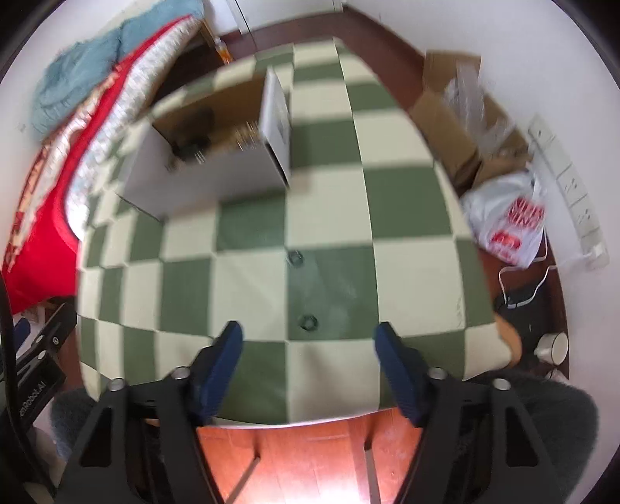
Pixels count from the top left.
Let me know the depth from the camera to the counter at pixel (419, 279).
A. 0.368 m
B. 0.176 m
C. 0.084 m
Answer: B. 0.176 m
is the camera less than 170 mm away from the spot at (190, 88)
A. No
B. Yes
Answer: A. No
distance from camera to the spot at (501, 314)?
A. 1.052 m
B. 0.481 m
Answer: B. 0.481 m
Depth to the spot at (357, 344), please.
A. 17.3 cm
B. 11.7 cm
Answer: A. 17.3 cm
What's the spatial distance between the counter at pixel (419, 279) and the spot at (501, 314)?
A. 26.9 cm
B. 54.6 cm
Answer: B. 54.6 cm
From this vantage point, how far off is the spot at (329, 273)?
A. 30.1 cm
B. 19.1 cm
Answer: B. 19.1 cm
